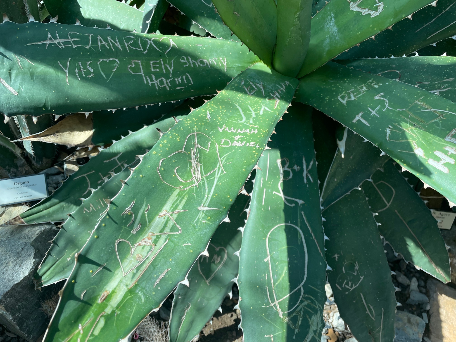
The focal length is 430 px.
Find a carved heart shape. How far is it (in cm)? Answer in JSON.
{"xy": [217, 261], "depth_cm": 95.6}
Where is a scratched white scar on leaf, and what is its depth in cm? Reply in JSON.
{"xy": [271, 277], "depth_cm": 81.7}
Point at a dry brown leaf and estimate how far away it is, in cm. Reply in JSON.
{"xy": [67, 131], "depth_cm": 100.5}
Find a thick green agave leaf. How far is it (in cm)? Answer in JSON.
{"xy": [93, 175], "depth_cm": 98.2}
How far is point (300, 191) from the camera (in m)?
0.863
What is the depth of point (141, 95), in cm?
84.0
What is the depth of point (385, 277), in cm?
96.3
